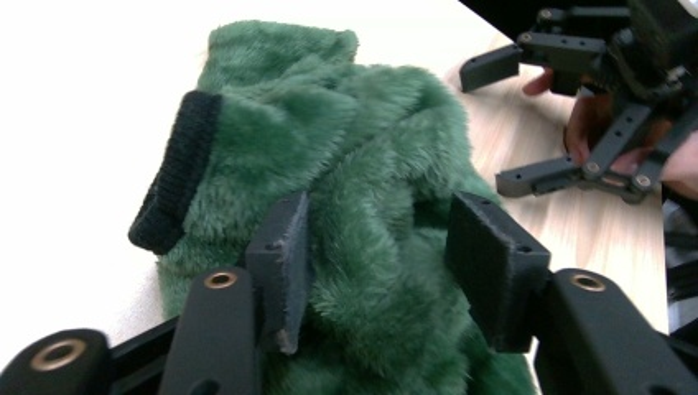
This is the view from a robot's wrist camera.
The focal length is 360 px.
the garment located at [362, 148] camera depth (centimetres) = 10.7
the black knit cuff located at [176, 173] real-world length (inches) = 1.8
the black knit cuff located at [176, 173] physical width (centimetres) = 1.0
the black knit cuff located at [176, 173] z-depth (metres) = 0.095
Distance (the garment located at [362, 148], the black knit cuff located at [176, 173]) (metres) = 0.052
